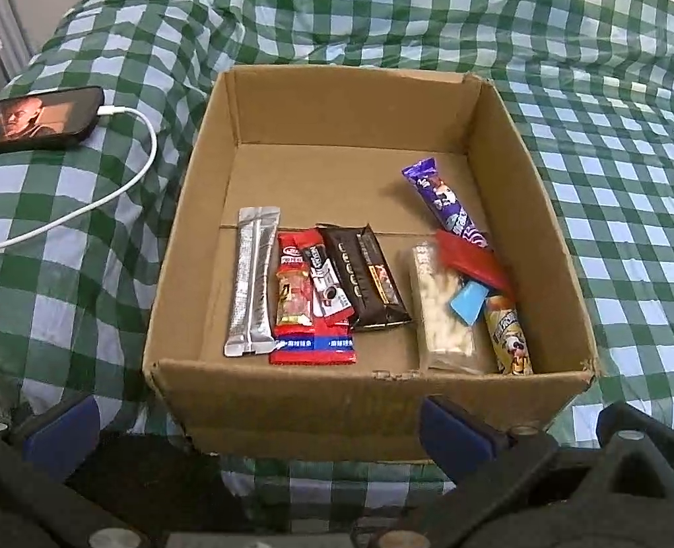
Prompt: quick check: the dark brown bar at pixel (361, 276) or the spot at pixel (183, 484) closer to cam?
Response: spot at pixel (183, 484)

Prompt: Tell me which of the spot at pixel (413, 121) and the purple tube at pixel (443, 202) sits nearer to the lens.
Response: purple tube at pixel (443, 202)

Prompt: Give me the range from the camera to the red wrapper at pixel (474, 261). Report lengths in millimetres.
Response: 412

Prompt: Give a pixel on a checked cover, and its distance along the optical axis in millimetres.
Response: (673, 168), 603 mm

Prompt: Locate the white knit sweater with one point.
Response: not in frame

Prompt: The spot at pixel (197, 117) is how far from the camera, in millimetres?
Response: 551

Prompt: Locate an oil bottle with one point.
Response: not found

